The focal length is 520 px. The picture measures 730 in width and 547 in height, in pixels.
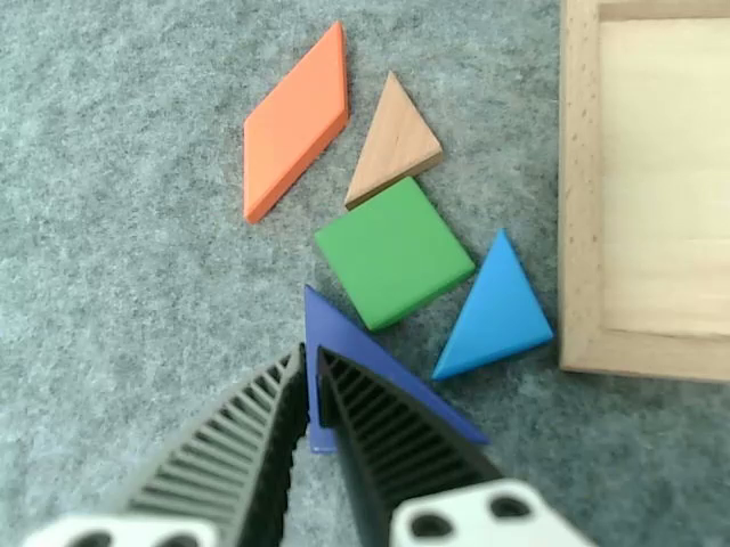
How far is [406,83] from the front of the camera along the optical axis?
17.3 centimetres

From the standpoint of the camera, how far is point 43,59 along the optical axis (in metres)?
0.200

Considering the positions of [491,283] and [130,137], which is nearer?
[491,283]

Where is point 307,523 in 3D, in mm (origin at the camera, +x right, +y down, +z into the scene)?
(-13, 70, 143)

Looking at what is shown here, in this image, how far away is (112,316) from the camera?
0.547 feet

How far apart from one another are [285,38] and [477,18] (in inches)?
2.62

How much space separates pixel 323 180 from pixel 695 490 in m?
0.137

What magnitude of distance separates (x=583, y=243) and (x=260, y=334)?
3.84 inches

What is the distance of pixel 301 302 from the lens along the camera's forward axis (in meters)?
0.162

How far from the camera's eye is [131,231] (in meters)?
0.174

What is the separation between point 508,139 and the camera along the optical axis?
165 mm

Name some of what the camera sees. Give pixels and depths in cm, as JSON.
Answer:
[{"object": "dark blue triangle", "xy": [339, 333], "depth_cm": 14.4}, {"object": "orange parallelogram", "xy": [294, 124], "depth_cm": 17.1}]

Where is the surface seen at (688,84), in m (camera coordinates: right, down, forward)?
(0.095, -0.052, 0.148)

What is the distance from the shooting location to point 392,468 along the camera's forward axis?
3.29 inches

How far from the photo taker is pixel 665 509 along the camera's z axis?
0.136 m

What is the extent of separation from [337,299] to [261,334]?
26 millimetres
